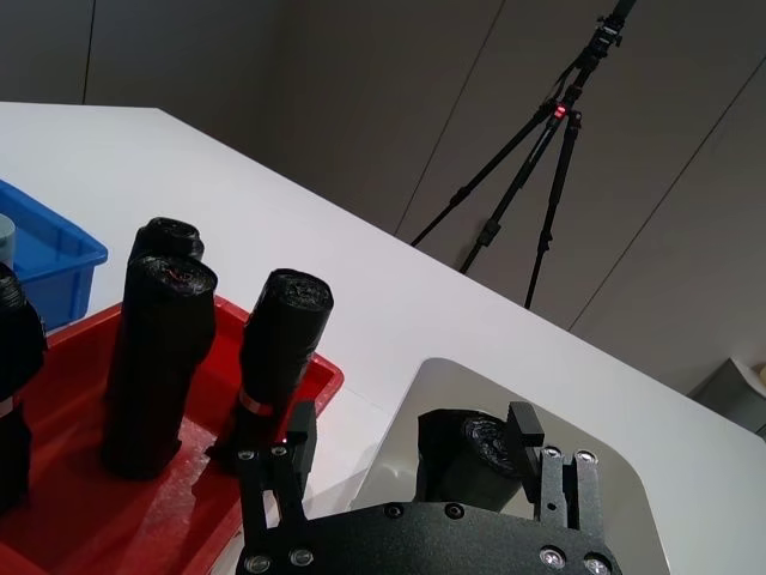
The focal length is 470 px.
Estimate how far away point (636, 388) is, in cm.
90.4
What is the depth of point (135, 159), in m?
0.809
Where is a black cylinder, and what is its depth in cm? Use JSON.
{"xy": [165, 332], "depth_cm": 25.6}
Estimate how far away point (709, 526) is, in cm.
62.7
